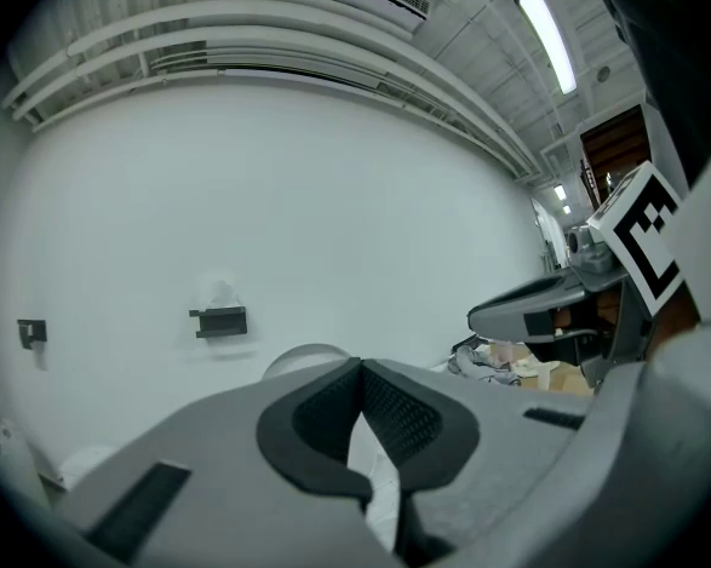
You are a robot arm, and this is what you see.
> Quick one: the small dark bracket at (219, 320) or the surface at (418, 130), which is farther out from the camera?
surface at (418, 130)
> For this image, determine the depth of the surface at (204, 355). Use cm. Digits only.
53.4
> What's the range from the camera to the surface at (474, 348), in cm? Digits only.
87.5
> Is the camera closer to the surface at (274, 372) than to the surface at (259, 319)?
yes
> How far does the small dark bracket at (219, 320) sit from the surface at (259, 319), in cm? Digits only.
14.3
> Can you tell me whether the surface at (227, 317) or the surface at (242, 173) is closer to the camera?
surface at (227, 317)
